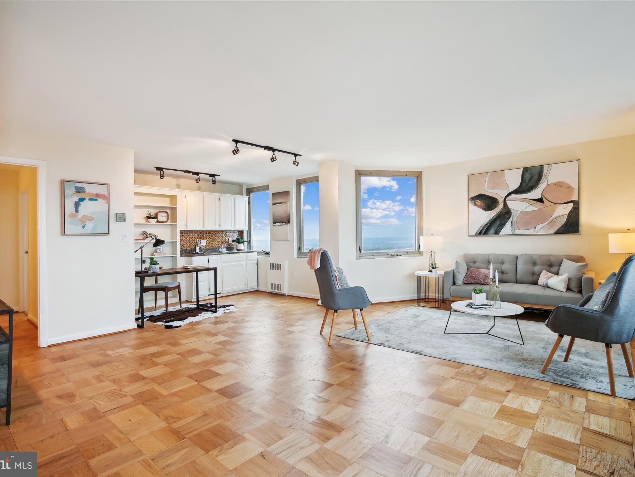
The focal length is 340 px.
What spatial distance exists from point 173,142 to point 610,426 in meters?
5.04

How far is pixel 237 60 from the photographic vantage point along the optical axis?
8.23 feet

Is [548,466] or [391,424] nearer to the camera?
[548,466]

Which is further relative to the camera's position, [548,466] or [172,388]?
[172,388]

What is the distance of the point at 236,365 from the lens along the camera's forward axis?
328cm

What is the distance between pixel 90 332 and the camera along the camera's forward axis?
4343mm

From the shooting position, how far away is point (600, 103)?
3417 millimetres

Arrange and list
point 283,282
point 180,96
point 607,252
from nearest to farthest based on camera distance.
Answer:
point 180,96, point 607,252, point 283,282

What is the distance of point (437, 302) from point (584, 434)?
3.87 meters

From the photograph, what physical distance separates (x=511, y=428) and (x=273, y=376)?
1825 mm

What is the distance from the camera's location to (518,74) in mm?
2780

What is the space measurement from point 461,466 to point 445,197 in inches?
201

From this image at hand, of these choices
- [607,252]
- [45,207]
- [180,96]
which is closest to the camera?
[180,96]

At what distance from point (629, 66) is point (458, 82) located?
4.15ft

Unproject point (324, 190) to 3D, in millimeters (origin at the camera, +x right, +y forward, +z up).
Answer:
(122, 6121, 858)

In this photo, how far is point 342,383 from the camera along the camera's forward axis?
284cm

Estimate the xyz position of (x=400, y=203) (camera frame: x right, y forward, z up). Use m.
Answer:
(1.58, 6.54, 0.66)

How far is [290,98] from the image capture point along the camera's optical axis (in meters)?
3.21

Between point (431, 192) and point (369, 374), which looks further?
point (431, 192)

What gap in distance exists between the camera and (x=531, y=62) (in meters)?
2.58

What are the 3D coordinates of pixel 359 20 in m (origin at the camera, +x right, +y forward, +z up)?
(0.25, 2.08, 1.31)

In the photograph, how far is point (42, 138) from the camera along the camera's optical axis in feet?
13.1

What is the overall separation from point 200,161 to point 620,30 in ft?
17.0
